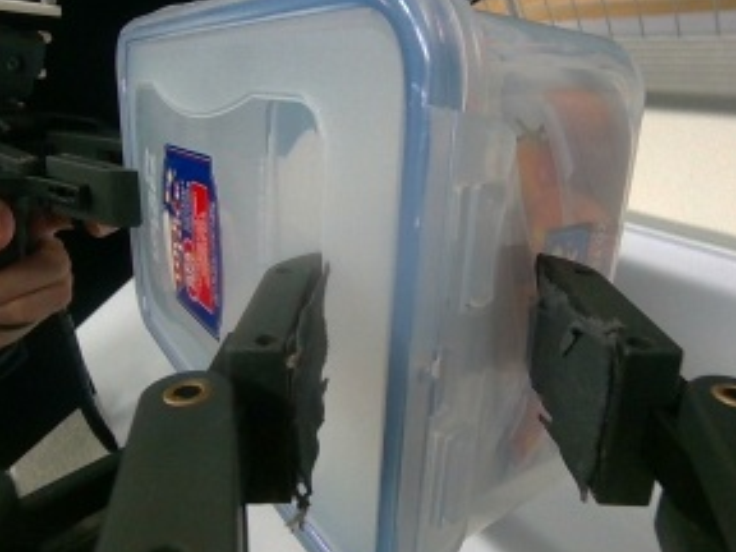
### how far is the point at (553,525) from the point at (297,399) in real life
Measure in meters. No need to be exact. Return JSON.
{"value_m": 0.18}

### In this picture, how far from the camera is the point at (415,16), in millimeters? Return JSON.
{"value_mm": 77}

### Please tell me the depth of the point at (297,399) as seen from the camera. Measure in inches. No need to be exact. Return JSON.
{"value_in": 3}

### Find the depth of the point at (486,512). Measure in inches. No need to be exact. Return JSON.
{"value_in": 5}

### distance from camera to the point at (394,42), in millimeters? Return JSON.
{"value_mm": 79}

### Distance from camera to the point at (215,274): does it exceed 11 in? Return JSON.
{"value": false}

